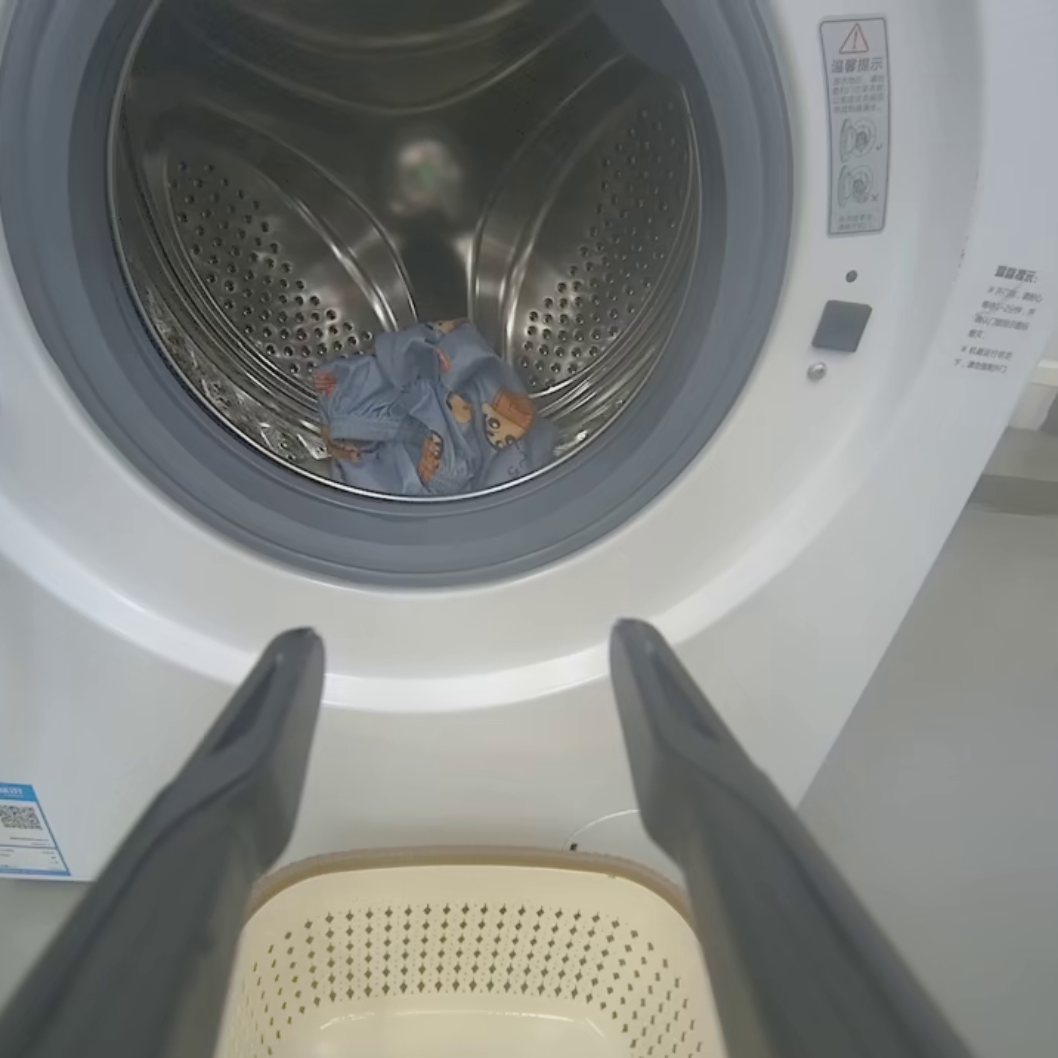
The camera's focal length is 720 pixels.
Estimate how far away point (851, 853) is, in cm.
60.7
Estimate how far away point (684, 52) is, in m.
0.255
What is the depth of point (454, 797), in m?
0.454
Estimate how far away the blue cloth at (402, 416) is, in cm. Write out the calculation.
Physical size ≈ 13.9 cm
Edge pixels: (326, 434), (523, 390)
Size in the image = √((523 - 326)² + (434 - 390)²) = 202 px
Depth = focal length × physical size / size in the image = 720 × 13.9 / 202 = 49.5 cm
